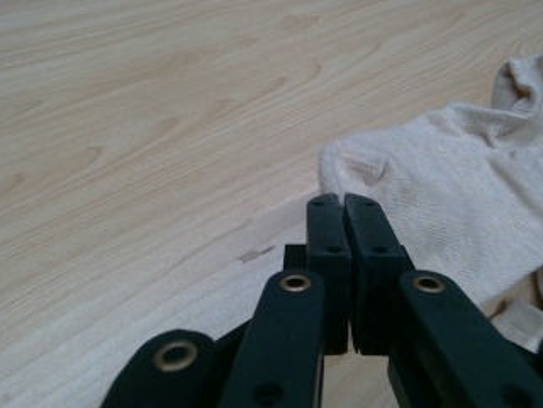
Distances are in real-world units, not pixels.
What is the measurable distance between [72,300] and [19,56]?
0.696ft

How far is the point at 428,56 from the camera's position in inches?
11.68

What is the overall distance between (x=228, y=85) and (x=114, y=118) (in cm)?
8.0

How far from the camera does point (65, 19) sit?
1.054 ft

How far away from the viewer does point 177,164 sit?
225mm

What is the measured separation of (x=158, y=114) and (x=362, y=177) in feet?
0.557

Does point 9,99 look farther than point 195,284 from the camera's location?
Yes

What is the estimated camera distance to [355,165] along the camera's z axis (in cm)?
12.9

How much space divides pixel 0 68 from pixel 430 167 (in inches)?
11.84

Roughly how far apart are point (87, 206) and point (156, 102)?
90 millimetres

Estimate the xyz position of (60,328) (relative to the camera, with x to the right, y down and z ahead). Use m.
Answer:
(-0.091, 0.054, 0.167)

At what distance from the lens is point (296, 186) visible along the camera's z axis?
0.704 feet

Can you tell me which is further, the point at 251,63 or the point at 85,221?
the point at 251,63

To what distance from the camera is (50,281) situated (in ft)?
0.592

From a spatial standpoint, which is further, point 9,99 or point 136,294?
point 9,99

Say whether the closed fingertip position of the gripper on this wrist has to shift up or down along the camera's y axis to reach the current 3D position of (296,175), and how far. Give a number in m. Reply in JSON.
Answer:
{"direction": "up", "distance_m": 0.024}

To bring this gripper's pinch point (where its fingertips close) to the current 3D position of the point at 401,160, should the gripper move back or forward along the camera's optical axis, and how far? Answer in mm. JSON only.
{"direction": "forward", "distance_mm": 23}

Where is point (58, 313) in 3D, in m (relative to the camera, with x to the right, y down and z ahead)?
(-0.094, 0.049, 0.171)

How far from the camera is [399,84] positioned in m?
0.274

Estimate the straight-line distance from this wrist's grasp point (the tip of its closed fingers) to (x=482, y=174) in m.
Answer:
0.078

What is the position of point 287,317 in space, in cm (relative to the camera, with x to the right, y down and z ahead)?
(0.3, 1.9, 6.2)

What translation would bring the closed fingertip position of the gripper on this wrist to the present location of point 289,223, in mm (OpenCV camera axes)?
(-10, 3, 87)

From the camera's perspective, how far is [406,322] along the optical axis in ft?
0.215

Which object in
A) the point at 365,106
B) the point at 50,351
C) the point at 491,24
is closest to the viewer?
the point at 50,351

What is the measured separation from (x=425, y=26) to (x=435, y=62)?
0.193 ft

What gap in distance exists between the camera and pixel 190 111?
0.832 feet

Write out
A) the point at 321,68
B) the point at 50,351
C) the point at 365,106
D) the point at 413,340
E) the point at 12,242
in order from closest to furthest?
the point at 413,340, the point at 50,351, the point at 12,242, the point at 365,106, the point at 321,68
